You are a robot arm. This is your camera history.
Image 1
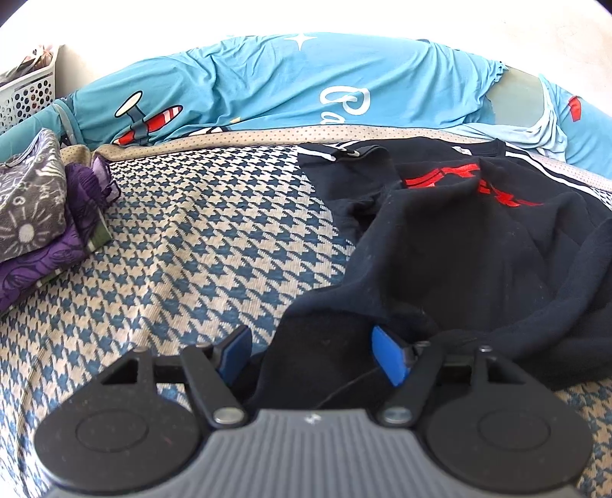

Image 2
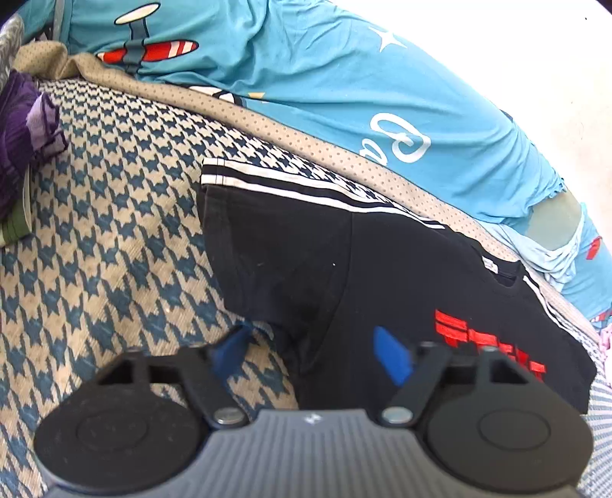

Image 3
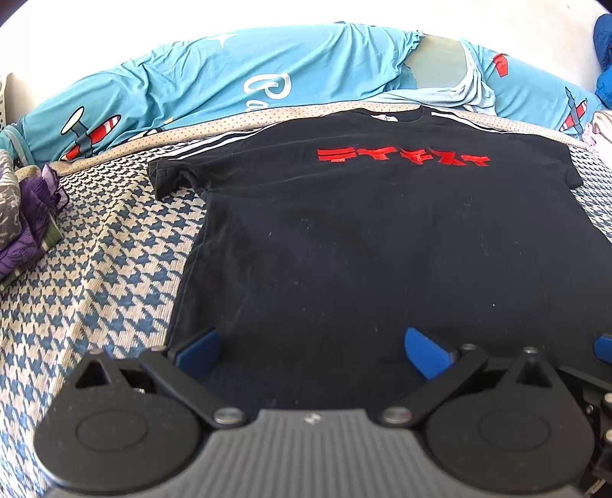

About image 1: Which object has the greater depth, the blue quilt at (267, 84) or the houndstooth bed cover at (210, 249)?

The blue quilt

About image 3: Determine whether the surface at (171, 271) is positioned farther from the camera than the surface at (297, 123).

No

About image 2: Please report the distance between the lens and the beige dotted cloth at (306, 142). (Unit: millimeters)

Approx. 297 millimeters

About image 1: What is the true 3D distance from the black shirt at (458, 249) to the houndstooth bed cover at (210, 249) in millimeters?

Approx. 205 millimeters

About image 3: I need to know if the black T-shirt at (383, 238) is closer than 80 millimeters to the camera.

No

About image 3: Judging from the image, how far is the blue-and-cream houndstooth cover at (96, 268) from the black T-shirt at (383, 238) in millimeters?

Approx. 234 millimeters

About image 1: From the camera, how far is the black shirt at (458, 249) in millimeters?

Approx. 196 millimeters

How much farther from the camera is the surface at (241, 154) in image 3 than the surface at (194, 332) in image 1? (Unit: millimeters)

120 millimeters

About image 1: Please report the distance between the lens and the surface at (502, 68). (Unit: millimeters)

Approx. 313 millimeters

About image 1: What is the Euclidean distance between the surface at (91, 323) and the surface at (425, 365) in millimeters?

Approx. 237 millimeters

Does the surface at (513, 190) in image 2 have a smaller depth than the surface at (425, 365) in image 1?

No

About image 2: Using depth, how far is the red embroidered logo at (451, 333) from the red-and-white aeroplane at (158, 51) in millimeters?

Approx. 463 millimeters

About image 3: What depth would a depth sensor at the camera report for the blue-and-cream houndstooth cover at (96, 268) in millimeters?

Approx. 190 millimeters

